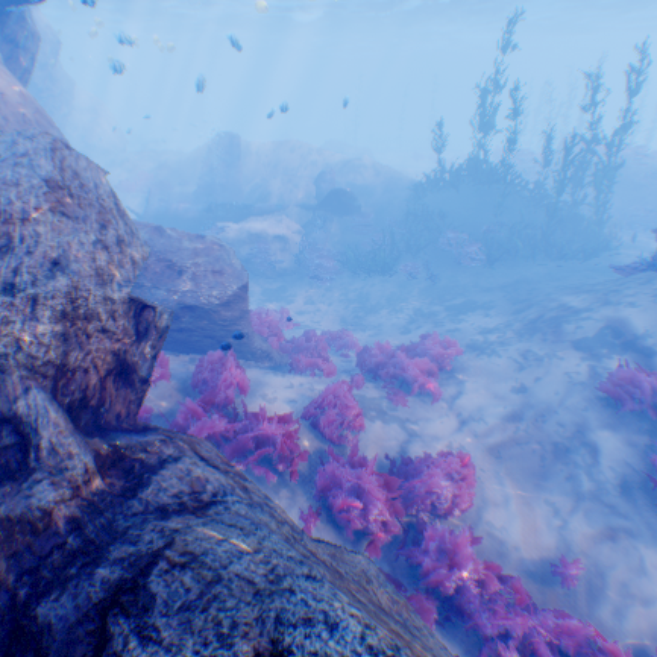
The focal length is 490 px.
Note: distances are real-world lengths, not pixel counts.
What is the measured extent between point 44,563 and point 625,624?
6.94 metres

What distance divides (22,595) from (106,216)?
13.4 ft

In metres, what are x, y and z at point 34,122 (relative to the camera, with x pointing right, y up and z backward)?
(-6.26, 4.39, -9.88)

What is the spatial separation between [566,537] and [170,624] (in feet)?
22.5

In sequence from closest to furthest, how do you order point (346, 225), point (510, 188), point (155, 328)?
point (155, 328)
point (510, 188)
point (346, 225)

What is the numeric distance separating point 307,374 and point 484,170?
1392 cm

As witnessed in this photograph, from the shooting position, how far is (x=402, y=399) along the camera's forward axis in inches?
402

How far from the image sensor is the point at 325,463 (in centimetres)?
722

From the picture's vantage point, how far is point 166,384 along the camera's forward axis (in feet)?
28.1

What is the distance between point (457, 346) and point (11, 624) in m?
10.7

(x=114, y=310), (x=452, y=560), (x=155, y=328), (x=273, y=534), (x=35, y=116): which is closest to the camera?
(x=273, y=534)

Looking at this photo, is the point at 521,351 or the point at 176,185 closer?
the point at 521,351

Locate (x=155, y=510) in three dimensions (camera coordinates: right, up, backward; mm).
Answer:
(-1357, -1411, -3840)

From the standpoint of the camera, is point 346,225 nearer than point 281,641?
No

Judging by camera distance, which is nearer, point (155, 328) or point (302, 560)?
point (302, 560)

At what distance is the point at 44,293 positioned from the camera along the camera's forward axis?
4.43m

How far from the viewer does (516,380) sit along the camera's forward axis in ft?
35.3

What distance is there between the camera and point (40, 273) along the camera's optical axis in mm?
4491

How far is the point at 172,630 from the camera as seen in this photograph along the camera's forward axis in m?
2.51

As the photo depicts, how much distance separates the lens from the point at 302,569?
290 centimetres

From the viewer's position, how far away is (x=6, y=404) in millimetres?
3963

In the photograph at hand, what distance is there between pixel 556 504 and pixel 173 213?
67.0 ft

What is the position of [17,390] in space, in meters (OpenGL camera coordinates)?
(-2.57, -0.50, -3.96)
